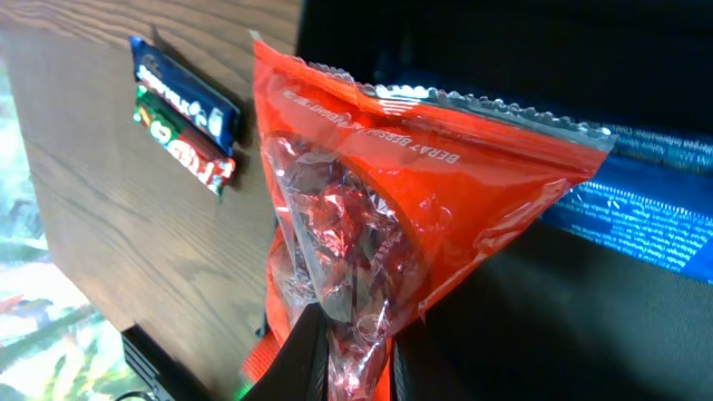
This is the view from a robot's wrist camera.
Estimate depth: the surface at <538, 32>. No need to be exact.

~6 in.

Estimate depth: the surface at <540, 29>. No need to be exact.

~6 in.

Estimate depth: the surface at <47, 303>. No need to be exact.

~40 in.

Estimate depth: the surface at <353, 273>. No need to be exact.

~3 in.

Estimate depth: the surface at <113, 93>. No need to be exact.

~15 in.

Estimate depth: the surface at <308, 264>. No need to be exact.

~3 in.

